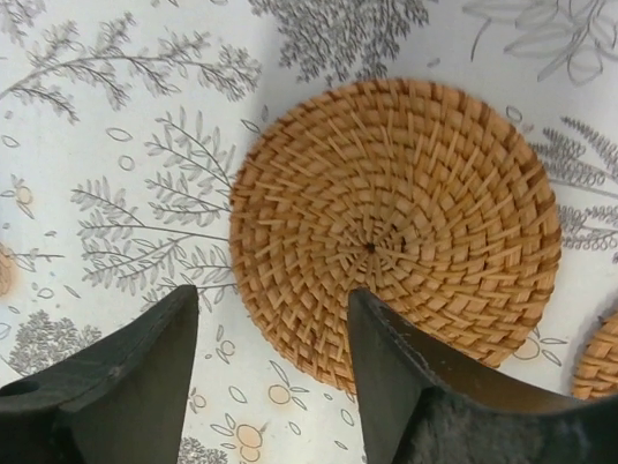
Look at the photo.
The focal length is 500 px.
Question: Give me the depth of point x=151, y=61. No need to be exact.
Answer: 18 cm.

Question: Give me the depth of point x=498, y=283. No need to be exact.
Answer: 16 cm.

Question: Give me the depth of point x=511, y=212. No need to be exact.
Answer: 15 cm.

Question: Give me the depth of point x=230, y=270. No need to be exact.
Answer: 19 cm.

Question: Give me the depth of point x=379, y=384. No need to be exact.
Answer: 10 cm.

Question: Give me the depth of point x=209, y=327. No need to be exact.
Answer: 19 cm.

